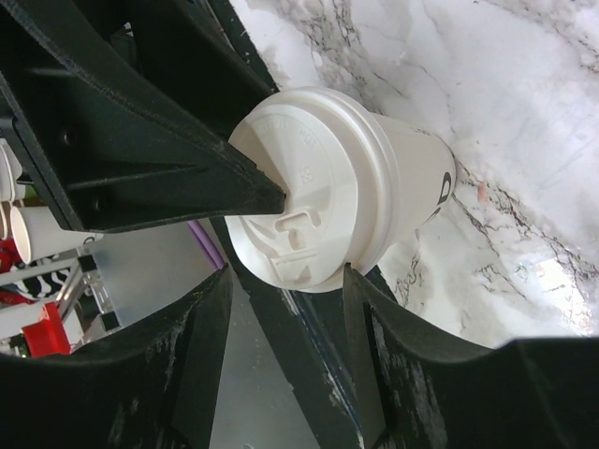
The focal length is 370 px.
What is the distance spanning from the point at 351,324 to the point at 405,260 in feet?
0.48

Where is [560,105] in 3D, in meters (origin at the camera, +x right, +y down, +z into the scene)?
(0.131, -0.062, 0.185)

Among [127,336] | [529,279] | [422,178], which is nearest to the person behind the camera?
[127,336]

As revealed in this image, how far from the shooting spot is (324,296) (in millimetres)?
318

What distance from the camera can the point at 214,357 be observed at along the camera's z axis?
118 mm

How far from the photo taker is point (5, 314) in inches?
67.92

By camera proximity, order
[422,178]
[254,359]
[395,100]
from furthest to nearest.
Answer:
1. [254,359]
2. [395,100]
3. [422,178]

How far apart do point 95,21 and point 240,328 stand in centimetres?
32.7

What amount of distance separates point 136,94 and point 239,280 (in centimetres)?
29.5

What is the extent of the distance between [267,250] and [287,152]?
4.3 centimetres

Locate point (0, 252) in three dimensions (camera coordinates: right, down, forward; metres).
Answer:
(-1.384, 0.118, 1.666)

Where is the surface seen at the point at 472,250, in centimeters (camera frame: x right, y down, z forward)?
(10.6, 1.5, 22.8)

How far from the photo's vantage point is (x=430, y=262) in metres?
0.25

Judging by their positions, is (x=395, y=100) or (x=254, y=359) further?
(x=254, y=359)

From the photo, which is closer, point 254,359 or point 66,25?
point 66,25

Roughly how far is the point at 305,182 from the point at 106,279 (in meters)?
0.63

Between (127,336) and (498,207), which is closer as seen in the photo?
(127,336)

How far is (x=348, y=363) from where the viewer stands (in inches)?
12.33

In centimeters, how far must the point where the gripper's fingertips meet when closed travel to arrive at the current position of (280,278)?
1.1

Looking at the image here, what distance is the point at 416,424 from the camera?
62 mm

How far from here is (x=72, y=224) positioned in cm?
13.9

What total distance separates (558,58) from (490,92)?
3.3 cm

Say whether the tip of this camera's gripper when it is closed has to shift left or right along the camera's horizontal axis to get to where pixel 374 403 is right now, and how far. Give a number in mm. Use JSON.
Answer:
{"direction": "right", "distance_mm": 23}

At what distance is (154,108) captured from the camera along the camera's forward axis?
11.9 centimetres

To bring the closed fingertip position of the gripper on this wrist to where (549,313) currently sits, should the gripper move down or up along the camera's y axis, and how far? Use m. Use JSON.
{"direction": "down", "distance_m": 0.030}

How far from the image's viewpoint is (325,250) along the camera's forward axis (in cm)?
14.3

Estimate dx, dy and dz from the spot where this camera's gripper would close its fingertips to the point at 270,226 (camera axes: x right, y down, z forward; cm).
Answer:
(-0.7, -1.9, 1.1)
